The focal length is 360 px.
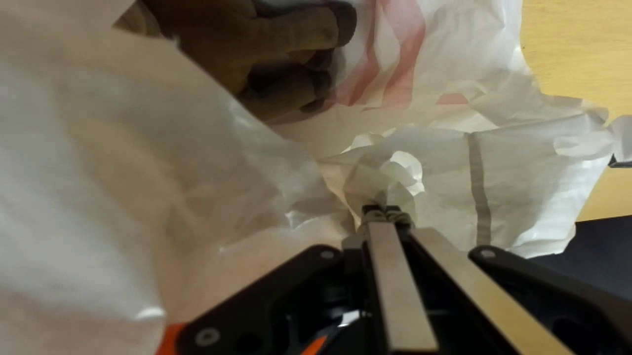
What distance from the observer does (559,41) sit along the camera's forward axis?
34.3 cm
